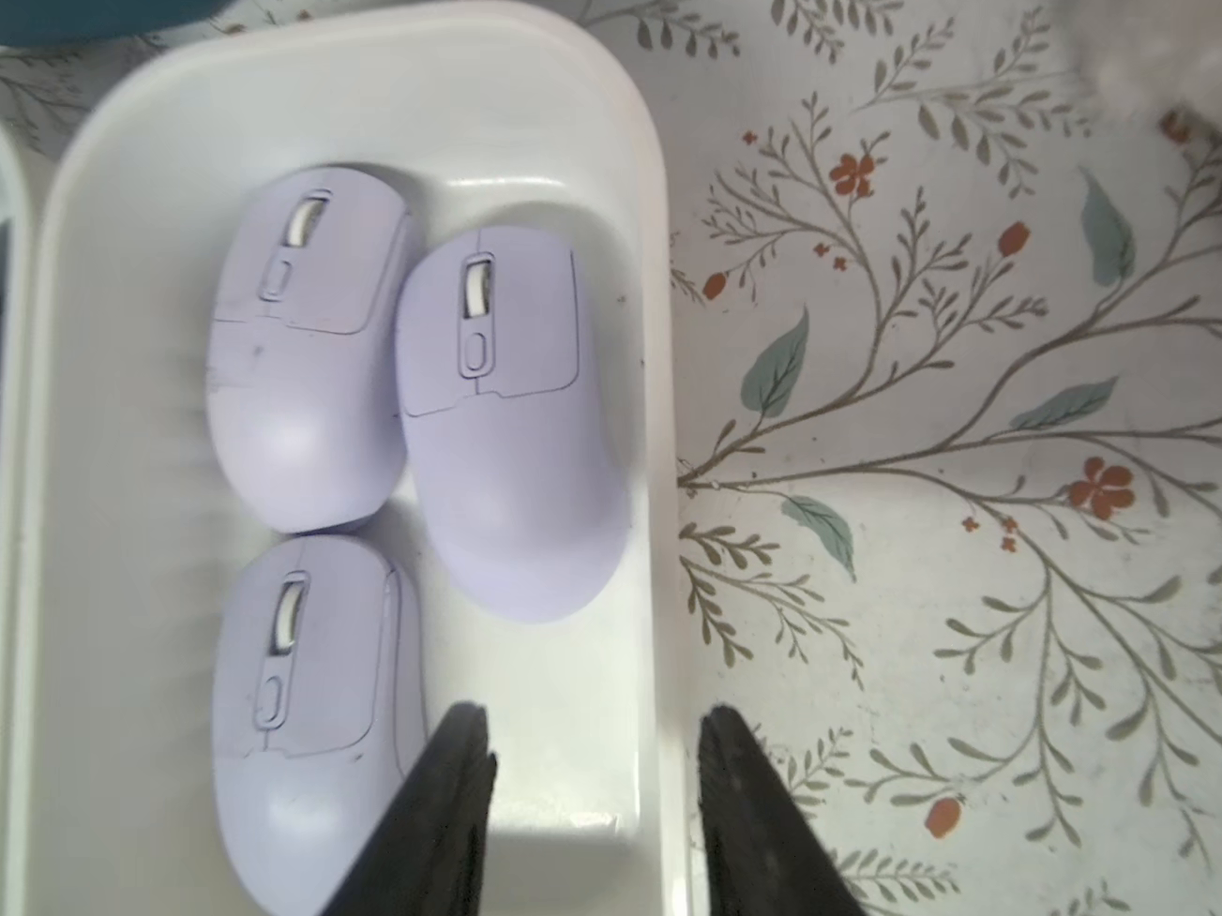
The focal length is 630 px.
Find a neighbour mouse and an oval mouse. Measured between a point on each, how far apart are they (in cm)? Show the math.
Neighbour mouse: at (521, 483), depth ≈ 17.3 cm
Oval mouse: at (303, 409), depth ≈ 18.1 cm
Gap in the image plane ≈ 6.6 cm
Depth gap = 18.1 - 17.3 = 0.8 cm
Distance = sqrt(gap in the image plane^2 + depth gap^2) = sqrt(6.6^2 + 0.8^2) = 6.6 cm
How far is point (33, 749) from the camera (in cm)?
15.9
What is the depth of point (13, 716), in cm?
16.1
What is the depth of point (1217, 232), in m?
0.172
